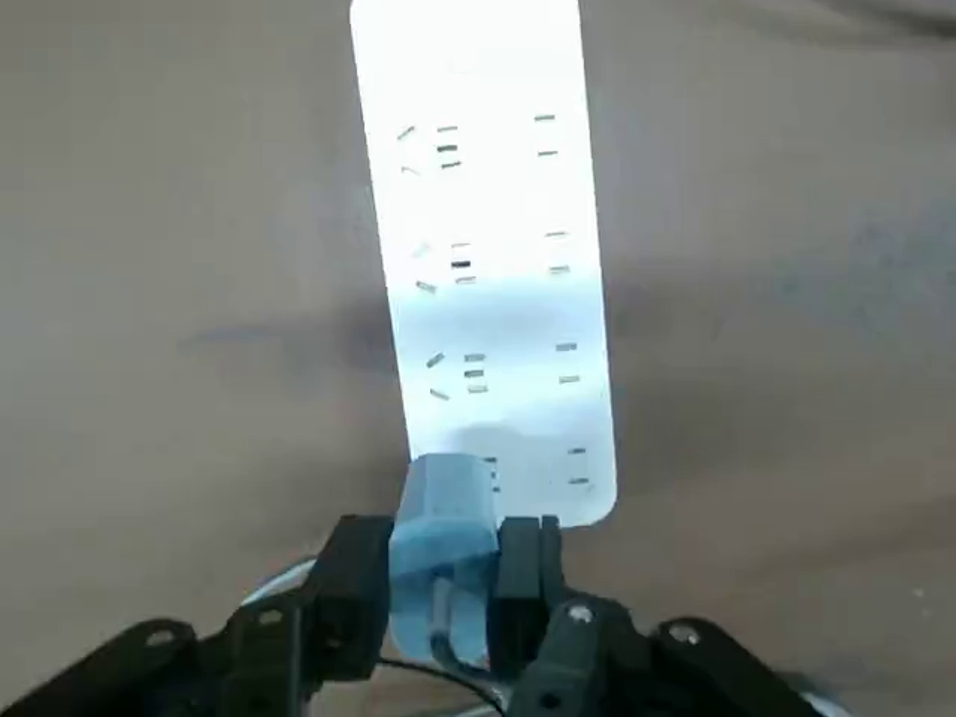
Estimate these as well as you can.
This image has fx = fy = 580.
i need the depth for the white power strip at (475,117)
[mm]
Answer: Approximately 207 mm
